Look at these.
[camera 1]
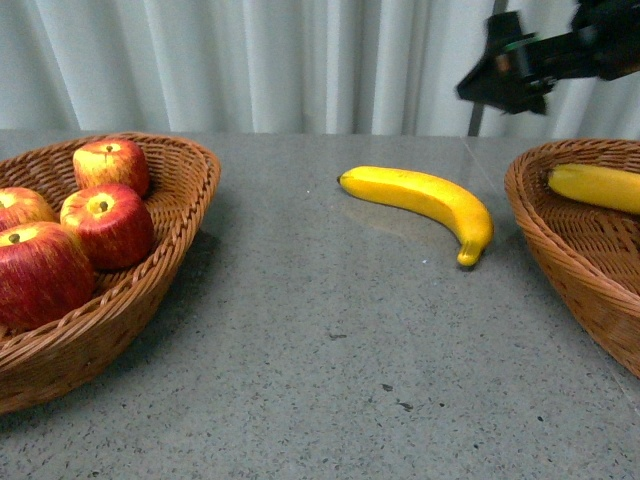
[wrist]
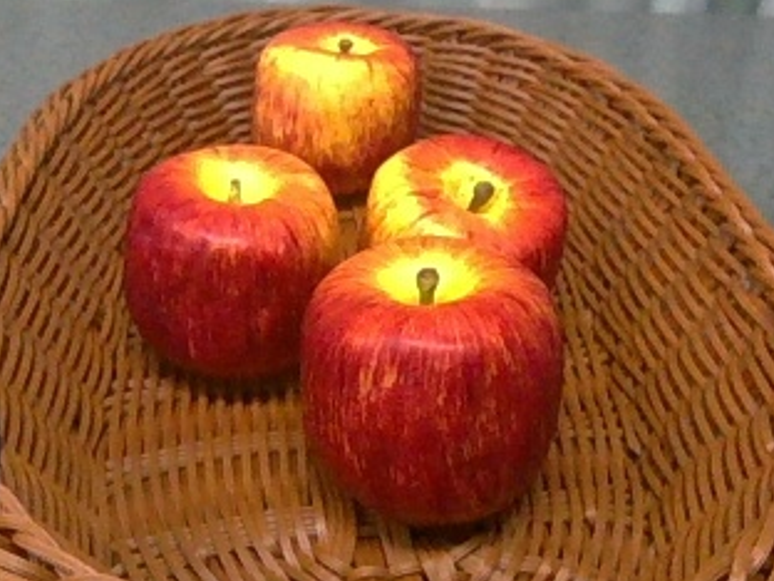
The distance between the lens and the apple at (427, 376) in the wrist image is 23 centimeters.
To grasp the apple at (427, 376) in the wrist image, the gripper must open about 6 centimeters.
